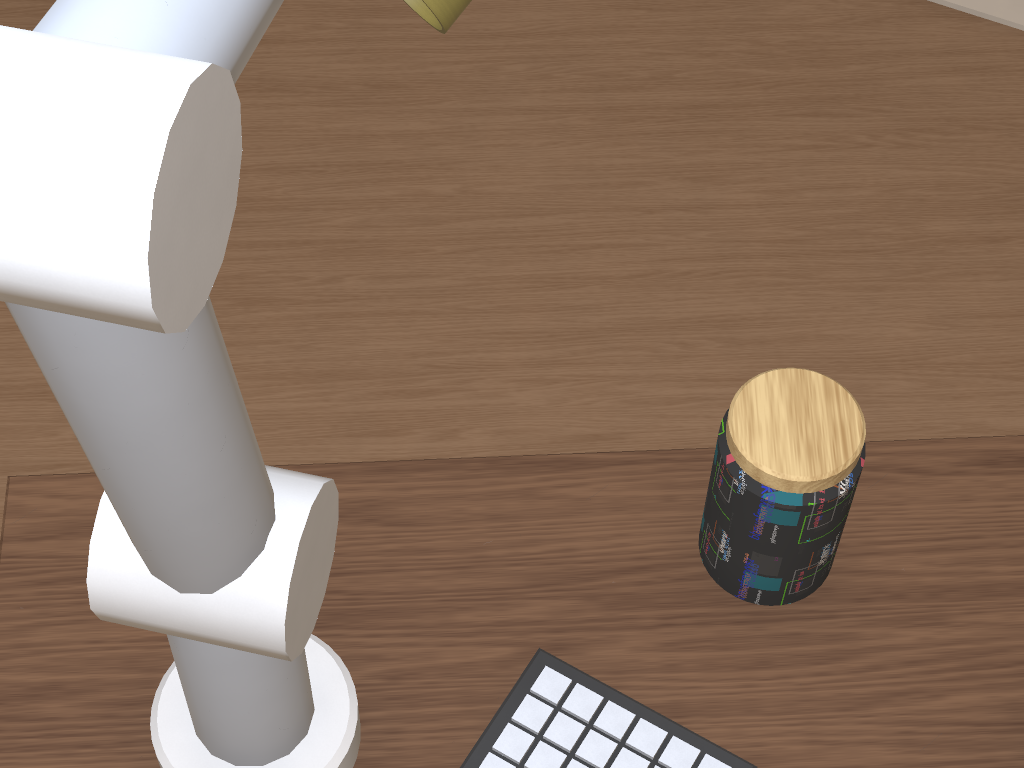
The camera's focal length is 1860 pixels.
Q: what depth is the spot at pixel (x=254, y=9) at
Measure in cm.
A: 61.7
Q: Judging by depth only, is the spot at pixel (x=909, y=338) nearer to the viewer than the jar at (x=781, y=485)?
A: nope
Q: is the spot at pixel (x=107, y=264) behind the spot at pixel (x=917, y=259) depth-wise
A: nope
Q: Please report the distance between the lens and the spot at pixel (x=610, y=690). Measure in cm.
A: 97.2
Q: Find the distance between the spot at pixel (x=355, y=740) and the camera. Measure in cm.
A: 94.5
Q: distance camera the spot at pixel (x=623, y=101)
Measure in cm.
A: 236.4
Q: Estimate, in the real 3D scene, the distance from the spot at pixel (x=909, y=338) to the jar at (x=781, y=485). Measure in cm.
A: 128.0
